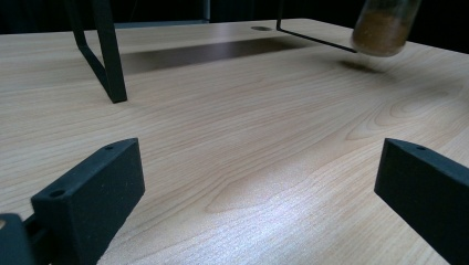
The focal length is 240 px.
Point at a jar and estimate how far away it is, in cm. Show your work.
Position in the image: (383, 27)
Opposite edges: (360, 15), (408, 33)
Size in pixels = √((408 - 360)² + (33 - 15)²) = 51 px
Actual size ≈ 8.0 cm
Depth = focal length · actual size / size in pixels = 240 · 8.0 / 51 = 37.6 cm
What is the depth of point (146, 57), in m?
0.432
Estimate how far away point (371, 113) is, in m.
0.309
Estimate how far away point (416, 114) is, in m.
0.316
